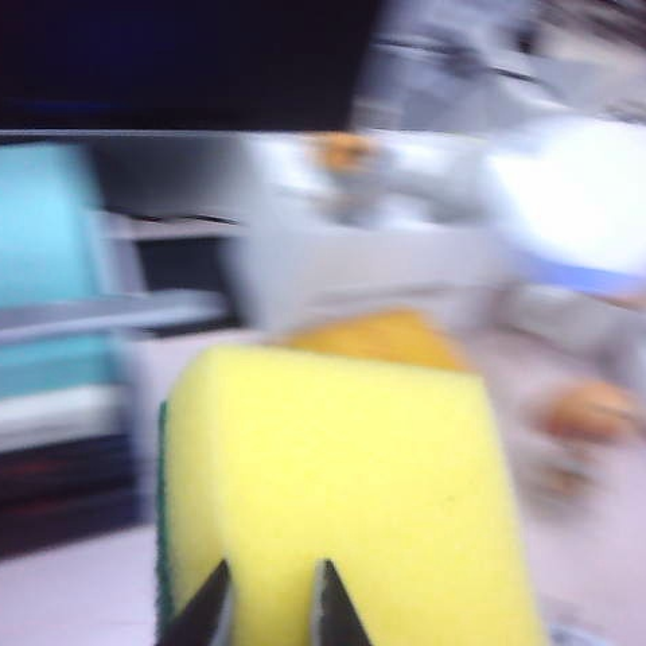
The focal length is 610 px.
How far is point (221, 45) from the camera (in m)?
0.279
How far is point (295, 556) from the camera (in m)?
0.098
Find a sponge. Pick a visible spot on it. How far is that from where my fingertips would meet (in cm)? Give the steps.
Where the fingertips would meet: at (277, 569), depth ≈ 9.5 cm
Sponge: at (306, 458), depth ≈ 10.8 cm
Ahead = object depth − fingertip depth = 10.8 − 9.5 = 1.3 cm
Right of the fingertips ≈ 0.4 cm
Down from the fingertips ≈ -1.4 cm
Distance = √(ahead² + right² + down²) = √(1.3² + 0.4² + (-1.4)²) = 2.0 cm
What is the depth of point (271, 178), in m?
0.404
